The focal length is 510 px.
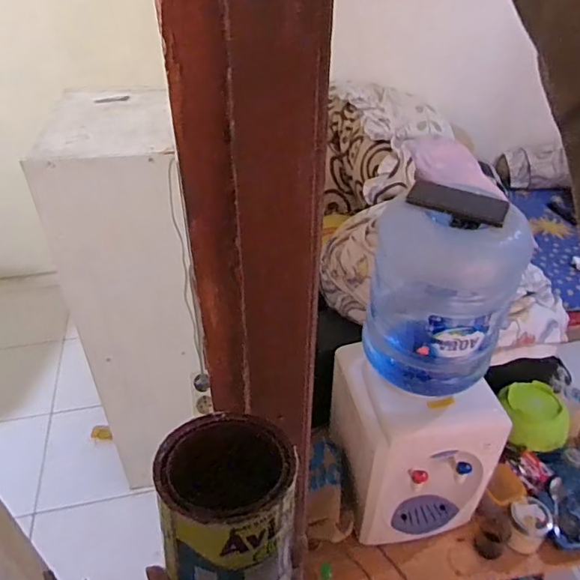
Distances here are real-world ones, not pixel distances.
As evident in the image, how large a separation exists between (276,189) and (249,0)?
0.14 m

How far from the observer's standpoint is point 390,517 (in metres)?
1.25

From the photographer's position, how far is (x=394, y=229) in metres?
0.91

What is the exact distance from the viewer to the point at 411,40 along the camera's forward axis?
7.553 ft

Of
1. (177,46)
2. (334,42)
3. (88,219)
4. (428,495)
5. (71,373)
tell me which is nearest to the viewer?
(177,46)

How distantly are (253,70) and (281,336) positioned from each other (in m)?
0.25

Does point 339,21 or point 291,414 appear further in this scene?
point 339,21

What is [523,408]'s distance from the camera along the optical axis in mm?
1510

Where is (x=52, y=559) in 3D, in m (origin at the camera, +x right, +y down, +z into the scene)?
(-0.795, 0.900, 1.709)

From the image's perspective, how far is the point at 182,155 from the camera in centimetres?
39.7

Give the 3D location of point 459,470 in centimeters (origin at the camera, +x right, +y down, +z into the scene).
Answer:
(37.7, 40.0, 113.5)

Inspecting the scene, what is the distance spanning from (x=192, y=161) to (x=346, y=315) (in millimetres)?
1013

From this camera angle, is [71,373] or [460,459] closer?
[460,459]

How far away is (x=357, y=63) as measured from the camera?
2.48m

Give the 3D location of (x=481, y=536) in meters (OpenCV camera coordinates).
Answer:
(0.477, 0.613, 1.273)

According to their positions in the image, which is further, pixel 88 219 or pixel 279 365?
pixel 88 219

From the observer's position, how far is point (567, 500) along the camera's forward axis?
4.368 ft

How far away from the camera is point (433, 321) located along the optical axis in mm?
909

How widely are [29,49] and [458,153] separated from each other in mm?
1927

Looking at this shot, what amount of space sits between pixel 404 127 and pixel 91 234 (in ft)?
4.93

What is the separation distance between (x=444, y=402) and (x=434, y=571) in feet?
1.63

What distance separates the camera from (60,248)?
113.5 cm

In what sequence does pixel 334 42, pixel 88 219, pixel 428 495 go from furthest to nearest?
pixel 334 42
pixel 428 495
pixel 88 219
